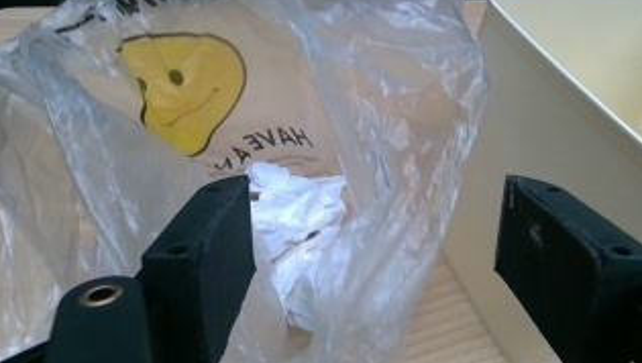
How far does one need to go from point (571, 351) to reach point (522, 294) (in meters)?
0.017

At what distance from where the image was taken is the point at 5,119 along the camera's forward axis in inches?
6.40

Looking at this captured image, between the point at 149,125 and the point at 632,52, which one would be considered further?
the point at 632,52

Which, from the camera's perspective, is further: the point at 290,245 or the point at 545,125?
the point at 290,245

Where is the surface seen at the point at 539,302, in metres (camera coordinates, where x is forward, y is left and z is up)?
(0.084, -0.042, -0.024)

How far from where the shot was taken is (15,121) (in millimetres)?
160

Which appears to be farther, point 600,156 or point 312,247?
point 312,247

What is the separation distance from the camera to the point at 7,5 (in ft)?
4.043

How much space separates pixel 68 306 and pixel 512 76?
0.186 metres

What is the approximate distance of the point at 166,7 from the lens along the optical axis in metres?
0.211

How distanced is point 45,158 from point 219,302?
118 mm

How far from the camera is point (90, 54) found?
185mm

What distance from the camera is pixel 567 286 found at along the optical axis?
2.96 inches

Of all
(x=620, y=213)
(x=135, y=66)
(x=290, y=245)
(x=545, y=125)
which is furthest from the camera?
(x=290, y=245)

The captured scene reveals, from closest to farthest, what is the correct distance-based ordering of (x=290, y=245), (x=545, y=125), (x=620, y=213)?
(x=620, y=213)
(x=545, y=125)
(x=290, y=245)

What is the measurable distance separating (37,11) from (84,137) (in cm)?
34.6

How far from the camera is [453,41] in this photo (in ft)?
0.513

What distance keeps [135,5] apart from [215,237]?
172 mm

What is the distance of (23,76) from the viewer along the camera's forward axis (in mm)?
155

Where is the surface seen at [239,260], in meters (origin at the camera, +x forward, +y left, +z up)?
(0.092, 0.017, -0.016)

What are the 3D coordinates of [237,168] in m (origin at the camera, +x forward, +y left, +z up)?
(0.245, 0.046, 0.007)

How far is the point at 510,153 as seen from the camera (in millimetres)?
202

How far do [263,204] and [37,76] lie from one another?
125 mm
